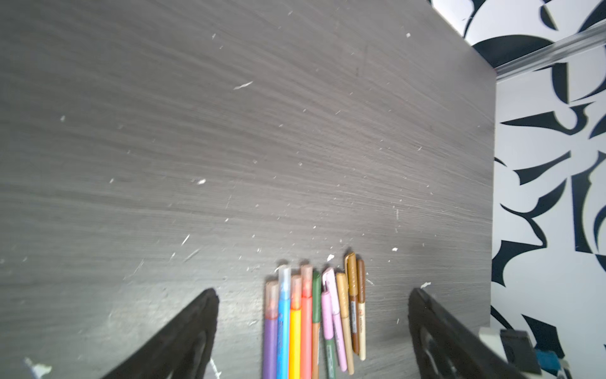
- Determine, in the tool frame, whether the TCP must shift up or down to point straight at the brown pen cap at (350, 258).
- Down
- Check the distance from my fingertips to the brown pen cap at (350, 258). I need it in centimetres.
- About 22.6 cm
